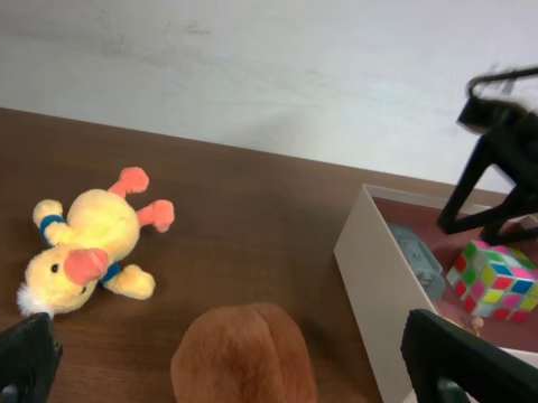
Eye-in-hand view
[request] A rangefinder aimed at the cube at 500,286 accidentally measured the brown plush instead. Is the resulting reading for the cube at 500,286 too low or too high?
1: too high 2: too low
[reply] 2
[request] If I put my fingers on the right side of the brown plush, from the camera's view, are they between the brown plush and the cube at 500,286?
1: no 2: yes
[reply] 2
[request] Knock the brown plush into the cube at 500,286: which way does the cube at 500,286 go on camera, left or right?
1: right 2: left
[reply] 1
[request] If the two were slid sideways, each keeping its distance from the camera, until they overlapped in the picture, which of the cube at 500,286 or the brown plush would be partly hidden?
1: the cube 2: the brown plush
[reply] 1
